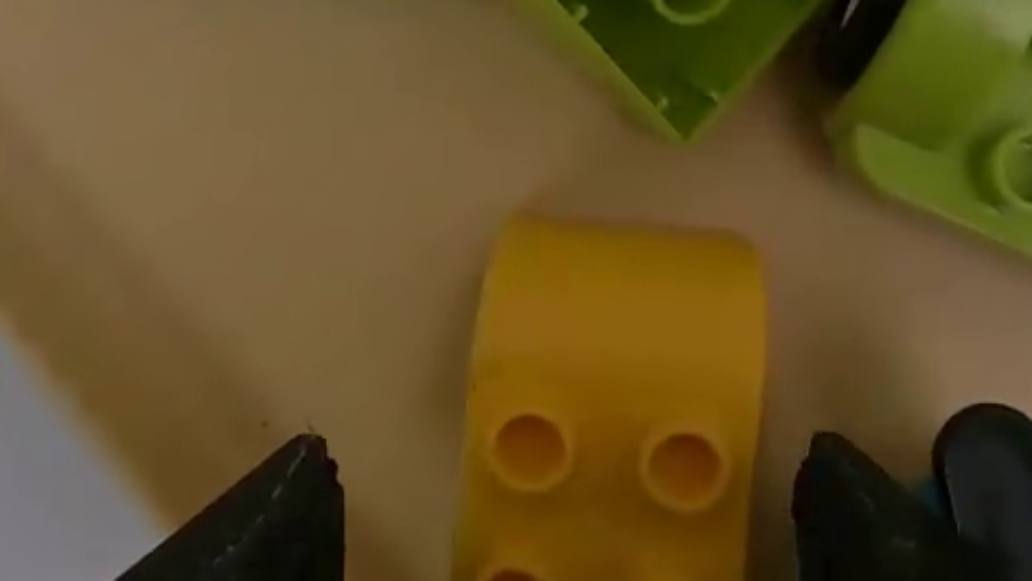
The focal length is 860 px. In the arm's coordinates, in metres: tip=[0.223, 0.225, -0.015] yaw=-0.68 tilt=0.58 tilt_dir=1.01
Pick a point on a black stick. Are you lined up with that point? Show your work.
Black stick: pixel (1004, 498)
Where the gripper would land: (562, 485)
Gap right in the image ~ 0.045 m
Gap up in the image ~ 0.000 m
Image right, in the arm's axes = (cos(yaw), sin(yaw)) = (cos(-0.68), sin(-0.68)) = (0.778, -0.629)
Image up, in the arm's axes = (-sin(yaw), cos(yaw)) = (0.629, 0.778)
Move = gap right * image right + gap up * image up = 0.045 * (0.778, -0.629) + 0.000 * (0.629, 0.778) = (0.035, -0.028) m
Goal = tip + move = (0.223, 0.225) + (0.035, -0.028) = (0.258, 0.197) m
Length of the move = sqrt(0.035**2 + (-0.028)**2) = 0.045 m
Lined up (within 0.02 m)? 0.045 >= 0.02, so no
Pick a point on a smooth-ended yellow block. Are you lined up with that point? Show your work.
Smooth-ended yellow block: pixel (616, 351)
Where the gripper would land: (562, 485)
Gap right in the image ~ 0.006 m
Gap up in the image ~ 0.014 m
Image right, in the arm's axes = (cos(yaw), sin(yaw)) = (cos(-0.68), sin(-0.68)) = (0.778, -0.629)
Image up, in the arm's axes = (-sin(yaw), cos(yaw)) = (0.629, 0.778)
Move = gap right * image right + gap up * image up = 0.006 * (0.778, -0.629) + 0.014 * (0.629, 0.778) = (0.013, 0.007) m
Goal = tip + move = (0.223, 0.225) + (0.013, 0.007) = (0.236, 0.232) m
Length of the move = sqrt(0.013**2 + 0.007**2) = 0.015 m
Lined up (within 0.02 m)? 0.015 < 0.02, so yes
